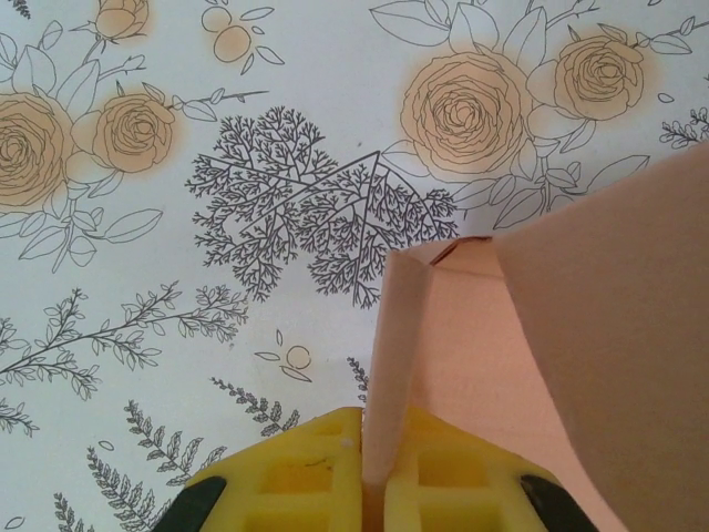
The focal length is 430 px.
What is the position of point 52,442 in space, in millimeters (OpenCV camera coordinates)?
(-98, 57, 137)

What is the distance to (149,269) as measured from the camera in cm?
13.7

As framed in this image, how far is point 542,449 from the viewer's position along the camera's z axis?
0.383 ft

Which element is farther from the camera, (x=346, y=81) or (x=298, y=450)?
(x=346, y=81)

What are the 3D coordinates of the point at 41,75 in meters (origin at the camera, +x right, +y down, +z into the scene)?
(-0.106, -0.064, 0.143)

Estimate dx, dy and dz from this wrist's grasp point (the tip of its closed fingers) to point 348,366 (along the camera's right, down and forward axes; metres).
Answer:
(-0.005, -0.004, 0.038)

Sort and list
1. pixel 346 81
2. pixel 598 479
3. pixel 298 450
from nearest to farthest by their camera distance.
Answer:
pixel 298 450, pixel 598 479, pixel 346 81

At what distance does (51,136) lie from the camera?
142 millimetres

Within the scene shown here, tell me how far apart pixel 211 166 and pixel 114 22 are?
6.0 centimetres

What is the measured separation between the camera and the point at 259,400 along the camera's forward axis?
0.13 meters

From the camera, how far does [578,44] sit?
13.1 centimetres

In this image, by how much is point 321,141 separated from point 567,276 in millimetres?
83

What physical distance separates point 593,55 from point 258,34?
0.343ft

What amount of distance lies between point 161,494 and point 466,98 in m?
0.16

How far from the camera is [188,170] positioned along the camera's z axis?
0.14 meters

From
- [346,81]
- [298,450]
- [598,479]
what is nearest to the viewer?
[298,450]

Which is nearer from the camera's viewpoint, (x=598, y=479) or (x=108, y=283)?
(x=598, y=479)

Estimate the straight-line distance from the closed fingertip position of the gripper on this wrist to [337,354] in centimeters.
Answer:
4.0

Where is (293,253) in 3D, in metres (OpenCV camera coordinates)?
(-0.020, -0.004, 0.134)

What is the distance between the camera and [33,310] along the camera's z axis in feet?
0.46

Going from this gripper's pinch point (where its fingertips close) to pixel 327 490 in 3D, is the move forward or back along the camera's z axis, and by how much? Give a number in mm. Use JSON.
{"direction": "back", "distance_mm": 33}

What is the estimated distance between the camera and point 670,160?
125 mm

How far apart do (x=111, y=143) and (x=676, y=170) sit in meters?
0.17

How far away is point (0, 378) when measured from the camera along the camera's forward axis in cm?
13.9

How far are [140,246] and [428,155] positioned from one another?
0.314 feet

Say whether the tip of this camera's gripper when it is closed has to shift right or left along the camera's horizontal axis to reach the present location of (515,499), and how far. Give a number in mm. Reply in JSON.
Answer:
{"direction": "right", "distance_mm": 19}

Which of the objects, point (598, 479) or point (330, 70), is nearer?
point (598, 479)
